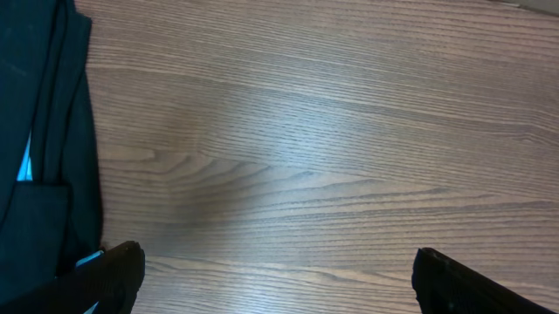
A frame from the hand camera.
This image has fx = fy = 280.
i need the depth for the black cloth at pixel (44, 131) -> Its depth is about 288 millimeters.
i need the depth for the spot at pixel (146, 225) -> Its depth is about 324 millimeters.
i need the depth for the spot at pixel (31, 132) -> Its depth is about 286 millimeters.
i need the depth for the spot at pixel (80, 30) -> Its depth is about 299 millimeters.
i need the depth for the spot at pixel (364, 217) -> Its depth is about 363 millimeters.
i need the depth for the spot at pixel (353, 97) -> Its depth is about 354 millimeters.
